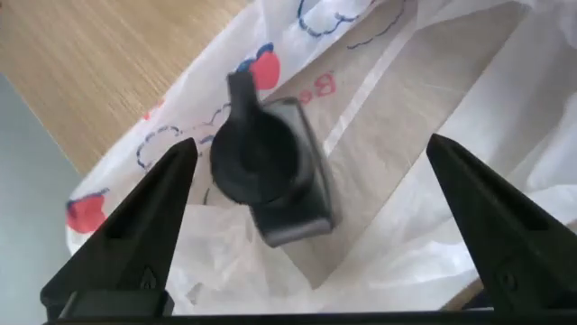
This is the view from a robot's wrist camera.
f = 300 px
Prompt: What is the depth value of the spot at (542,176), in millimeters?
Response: The depth is 151 mm.

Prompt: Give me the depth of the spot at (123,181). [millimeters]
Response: It's roughly 166 mm from the lens.

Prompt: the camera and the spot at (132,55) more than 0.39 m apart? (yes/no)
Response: no

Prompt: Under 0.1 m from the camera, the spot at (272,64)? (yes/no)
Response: no

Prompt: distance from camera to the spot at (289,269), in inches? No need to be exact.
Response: 8 in from the camera.

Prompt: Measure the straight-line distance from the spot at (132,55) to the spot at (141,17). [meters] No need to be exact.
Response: About 0.04 m apart.

